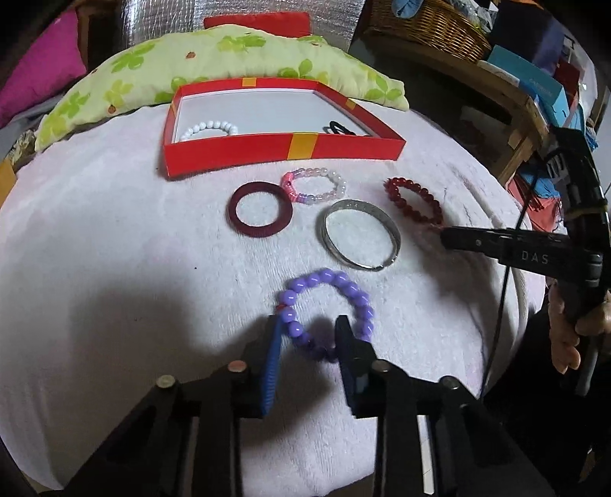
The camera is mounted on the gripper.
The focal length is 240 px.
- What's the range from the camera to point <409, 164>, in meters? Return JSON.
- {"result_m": 0.271}
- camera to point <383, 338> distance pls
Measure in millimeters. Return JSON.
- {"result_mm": 131}
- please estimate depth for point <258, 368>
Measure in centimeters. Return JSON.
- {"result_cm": 7.9}
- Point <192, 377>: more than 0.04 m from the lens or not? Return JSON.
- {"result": true}
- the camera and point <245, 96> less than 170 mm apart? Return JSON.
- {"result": false}
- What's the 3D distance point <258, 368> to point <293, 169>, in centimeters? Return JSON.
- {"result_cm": 17.8}
